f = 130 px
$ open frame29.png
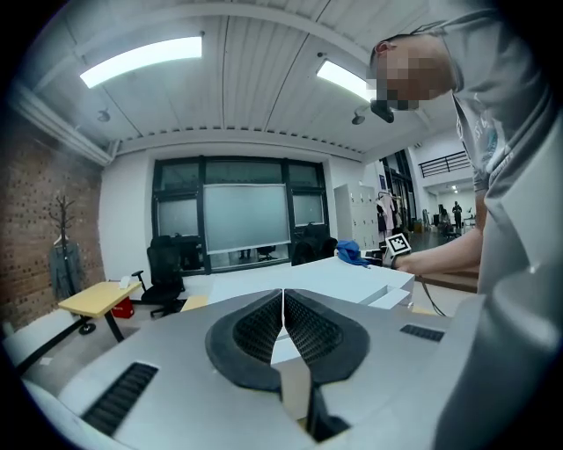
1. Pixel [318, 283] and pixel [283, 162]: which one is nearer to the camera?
Pixel [318, 283]
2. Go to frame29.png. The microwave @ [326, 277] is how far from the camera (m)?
Approximately 0.32m
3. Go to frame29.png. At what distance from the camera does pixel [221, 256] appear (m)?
Approximately 2.35m
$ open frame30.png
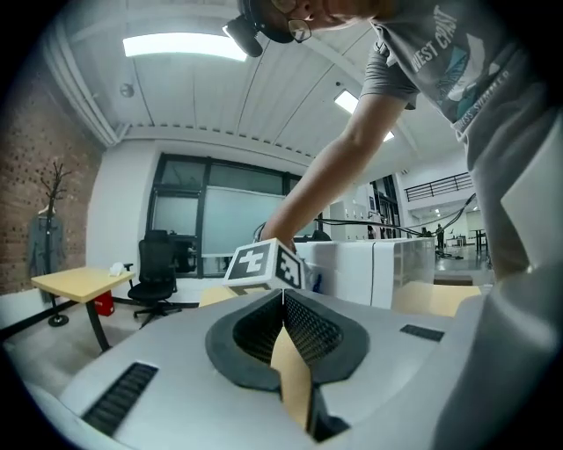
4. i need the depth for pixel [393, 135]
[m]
Approximately 1.43m
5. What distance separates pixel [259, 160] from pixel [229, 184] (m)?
Approximately 0.78m
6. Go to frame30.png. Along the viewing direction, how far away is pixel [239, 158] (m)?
Approximately 2.42m
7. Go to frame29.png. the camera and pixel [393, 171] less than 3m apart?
No
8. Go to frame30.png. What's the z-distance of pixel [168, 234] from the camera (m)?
Approximately 1.82m
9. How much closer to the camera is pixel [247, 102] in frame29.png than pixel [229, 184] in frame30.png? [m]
1.03m
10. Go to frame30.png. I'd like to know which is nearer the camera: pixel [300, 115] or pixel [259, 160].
Pixel [300, 115]
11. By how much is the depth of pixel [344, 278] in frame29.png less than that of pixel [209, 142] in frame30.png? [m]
1.62m
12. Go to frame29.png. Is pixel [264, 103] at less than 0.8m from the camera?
No
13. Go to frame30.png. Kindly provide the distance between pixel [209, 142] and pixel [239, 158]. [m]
Approximately 0.66m
